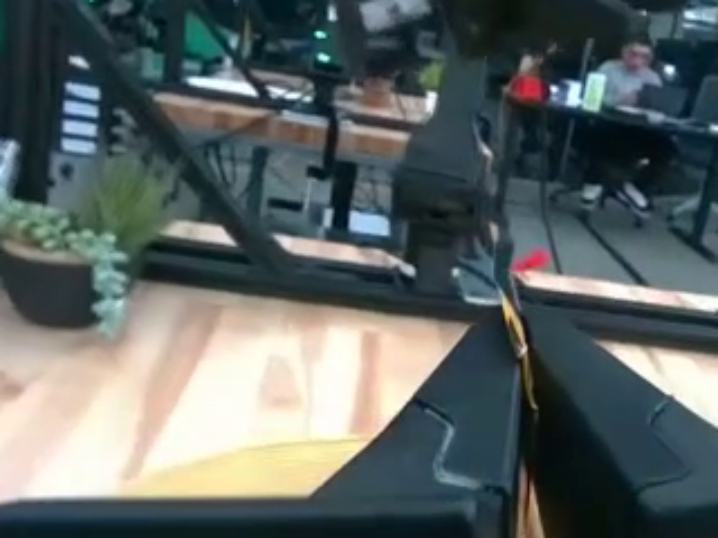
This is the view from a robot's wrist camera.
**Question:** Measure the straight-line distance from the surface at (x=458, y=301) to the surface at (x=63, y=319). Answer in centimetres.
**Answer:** The surface at (x=458, y=301) and the surface at (x=63, y=319) sit about 32.5 cm from each other.

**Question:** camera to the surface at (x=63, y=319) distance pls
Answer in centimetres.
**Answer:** The distance from the camera to the surface at (x=63, y=319) is 55.9 cm.

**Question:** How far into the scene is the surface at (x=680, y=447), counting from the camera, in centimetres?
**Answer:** The depth of the surface at (x=680, y=447) is 6.3 cm.

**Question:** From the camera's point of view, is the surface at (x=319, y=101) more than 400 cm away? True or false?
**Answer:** false

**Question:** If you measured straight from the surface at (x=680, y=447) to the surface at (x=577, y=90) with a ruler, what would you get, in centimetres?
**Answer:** The estimated distance from the surface at (x=577, y=90) to the surface at (x=680, y=447) is 416.1 cm.

